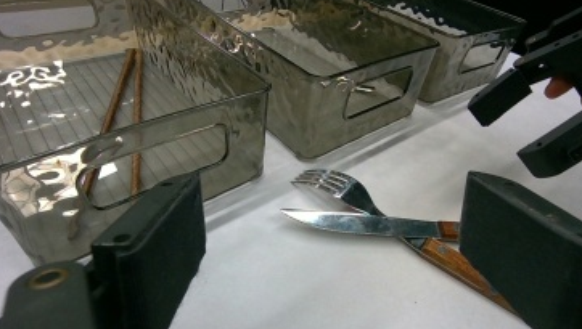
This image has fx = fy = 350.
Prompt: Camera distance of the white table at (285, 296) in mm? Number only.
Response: 196

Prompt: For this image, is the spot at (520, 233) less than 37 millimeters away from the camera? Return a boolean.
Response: false

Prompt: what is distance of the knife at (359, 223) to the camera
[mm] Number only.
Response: 228

